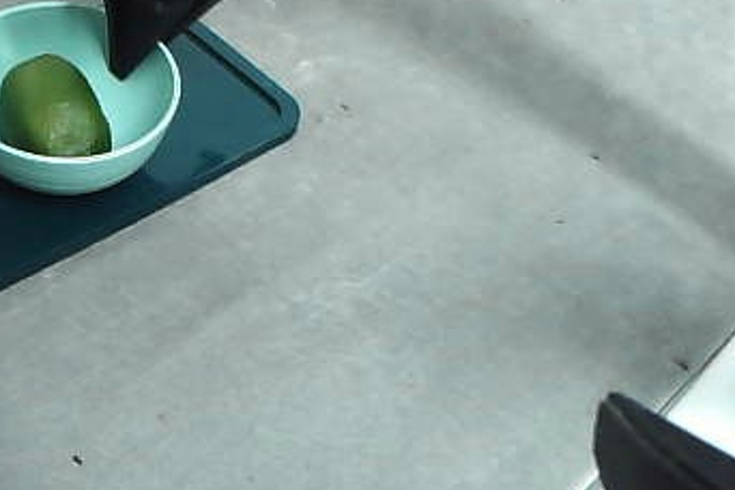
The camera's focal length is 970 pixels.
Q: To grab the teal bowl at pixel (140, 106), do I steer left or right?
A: left
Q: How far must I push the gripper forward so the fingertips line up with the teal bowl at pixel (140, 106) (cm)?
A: approx. 42.9 cm
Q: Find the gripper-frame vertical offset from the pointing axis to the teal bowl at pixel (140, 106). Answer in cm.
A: 7.7 cm down
